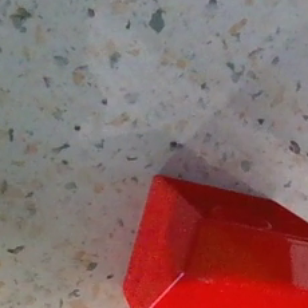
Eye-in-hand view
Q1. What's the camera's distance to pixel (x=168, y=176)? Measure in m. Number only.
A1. 0.118

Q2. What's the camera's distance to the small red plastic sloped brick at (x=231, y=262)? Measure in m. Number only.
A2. 0.095

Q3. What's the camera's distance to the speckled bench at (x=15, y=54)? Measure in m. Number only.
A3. 0.105

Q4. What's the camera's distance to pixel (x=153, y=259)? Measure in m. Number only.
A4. 0.107

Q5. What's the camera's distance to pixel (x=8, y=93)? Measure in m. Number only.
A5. 0.106

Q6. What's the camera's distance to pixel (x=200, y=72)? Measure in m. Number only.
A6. 0.115

